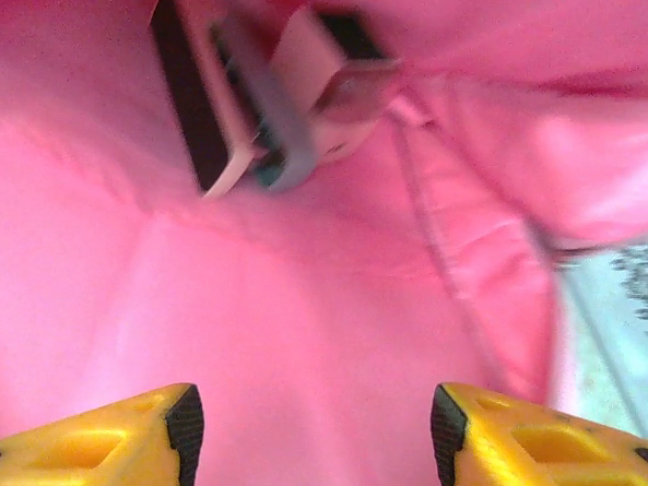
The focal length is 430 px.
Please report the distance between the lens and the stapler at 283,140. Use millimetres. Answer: ~242 mm.
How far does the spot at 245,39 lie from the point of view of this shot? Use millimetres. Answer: ~259 mm.
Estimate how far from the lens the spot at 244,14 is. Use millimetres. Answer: ~266 mm.
